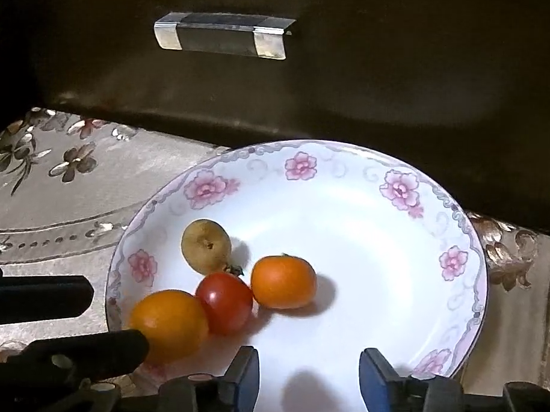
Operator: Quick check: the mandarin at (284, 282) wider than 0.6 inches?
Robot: Yes.
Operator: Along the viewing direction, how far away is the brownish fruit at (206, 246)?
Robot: 8.6 inches.
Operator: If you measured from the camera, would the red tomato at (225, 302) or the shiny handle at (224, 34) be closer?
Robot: The red tomato.
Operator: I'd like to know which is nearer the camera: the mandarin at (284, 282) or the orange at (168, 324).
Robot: The orange.
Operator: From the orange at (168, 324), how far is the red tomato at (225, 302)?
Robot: 1.3 inches.
